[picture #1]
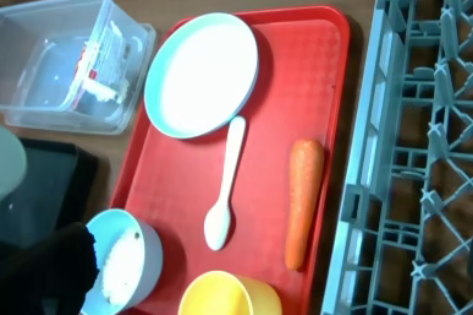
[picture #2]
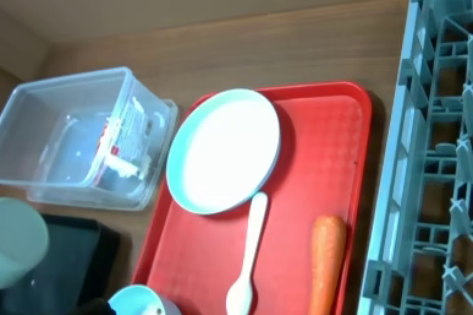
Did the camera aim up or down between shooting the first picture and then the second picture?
up
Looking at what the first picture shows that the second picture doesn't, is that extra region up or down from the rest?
down
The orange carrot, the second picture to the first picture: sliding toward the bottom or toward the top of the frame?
toward the top
